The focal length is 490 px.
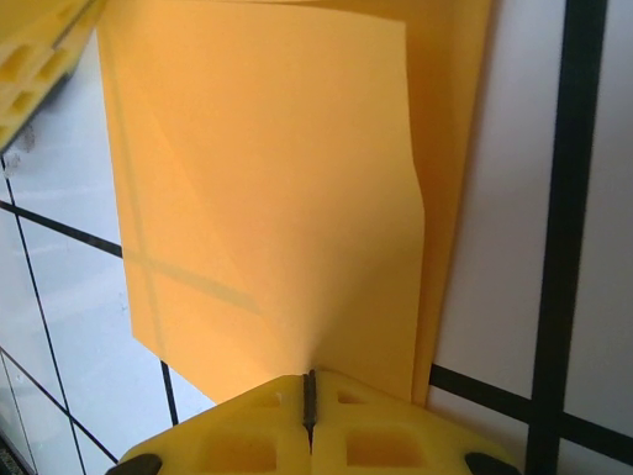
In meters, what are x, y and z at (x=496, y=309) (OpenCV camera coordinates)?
(0.024, 0.010, 0.066)

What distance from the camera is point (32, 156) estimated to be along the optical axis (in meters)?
0.16

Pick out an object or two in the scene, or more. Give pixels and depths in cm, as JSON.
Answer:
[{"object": "paper", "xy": [264, 167], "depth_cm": 8.7}]

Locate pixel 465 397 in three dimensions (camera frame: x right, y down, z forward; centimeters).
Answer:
(2.2, 2.4, 7.4)

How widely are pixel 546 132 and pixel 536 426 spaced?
0.130ft

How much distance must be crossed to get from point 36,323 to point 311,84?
0.20 m

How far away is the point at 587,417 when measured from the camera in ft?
0.20

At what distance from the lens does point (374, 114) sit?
6.9 cm

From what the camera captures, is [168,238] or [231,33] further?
[168,238]

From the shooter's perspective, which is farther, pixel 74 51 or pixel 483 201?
pixel 74 51

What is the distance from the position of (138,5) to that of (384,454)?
9.5 cm

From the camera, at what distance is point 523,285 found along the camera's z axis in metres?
0.06

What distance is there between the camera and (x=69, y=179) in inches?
5.76

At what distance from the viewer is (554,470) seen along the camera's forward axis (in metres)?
0.07

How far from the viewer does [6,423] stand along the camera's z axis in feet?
1.14

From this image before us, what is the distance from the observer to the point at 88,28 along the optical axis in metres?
0.11

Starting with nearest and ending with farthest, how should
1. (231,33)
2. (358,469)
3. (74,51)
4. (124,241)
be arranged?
(358,469)
(231,33)
(74,51)
(124,241)

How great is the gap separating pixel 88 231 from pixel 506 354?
0.13 meters
